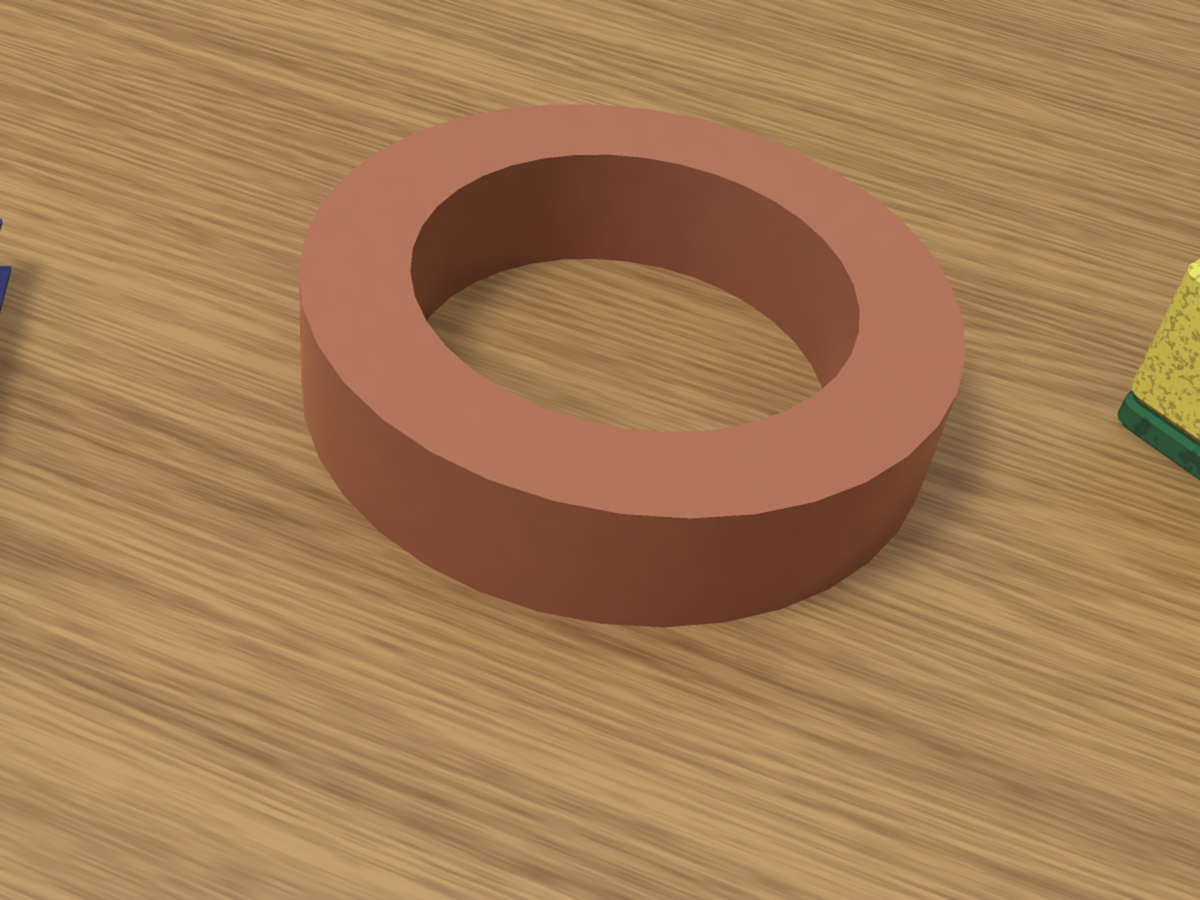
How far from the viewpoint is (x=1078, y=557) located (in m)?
0.25

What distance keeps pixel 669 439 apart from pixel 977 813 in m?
0.07

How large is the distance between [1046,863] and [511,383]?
0.390 feet

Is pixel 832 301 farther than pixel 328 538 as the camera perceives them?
Yes

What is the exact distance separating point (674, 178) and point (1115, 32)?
182 mm

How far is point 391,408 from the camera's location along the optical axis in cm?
21.7

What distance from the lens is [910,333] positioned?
24.6cm

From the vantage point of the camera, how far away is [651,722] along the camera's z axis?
0.21 m

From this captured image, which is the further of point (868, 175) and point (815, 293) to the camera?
point (868, 175)

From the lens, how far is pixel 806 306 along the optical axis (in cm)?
27.4

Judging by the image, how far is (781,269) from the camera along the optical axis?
27.6 cm

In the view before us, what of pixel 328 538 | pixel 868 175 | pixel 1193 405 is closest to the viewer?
pixel 328 538

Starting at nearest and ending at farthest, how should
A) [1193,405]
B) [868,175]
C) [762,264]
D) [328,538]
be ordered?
[328,538] < [1193,405] < [762,264] < [868,175]

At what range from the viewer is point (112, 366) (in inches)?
9.92

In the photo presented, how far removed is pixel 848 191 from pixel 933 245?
4.2cm

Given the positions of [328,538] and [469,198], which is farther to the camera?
[469,198]

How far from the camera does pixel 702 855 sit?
0.20m

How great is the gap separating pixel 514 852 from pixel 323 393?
0.258ft

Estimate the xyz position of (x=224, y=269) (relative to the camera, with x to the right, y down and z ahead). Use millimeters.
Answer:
(-70, -34, 275)

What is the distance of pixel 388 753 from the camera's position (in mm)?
202

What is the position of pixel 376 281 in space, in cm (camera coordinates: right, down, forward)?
(-3.6, -2.7, 23.9)

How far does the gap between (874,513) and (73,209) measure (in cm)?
16.3

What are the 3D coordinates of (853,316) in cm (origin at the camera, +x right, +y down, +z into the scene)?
(4.4, -2.3, 25.3)
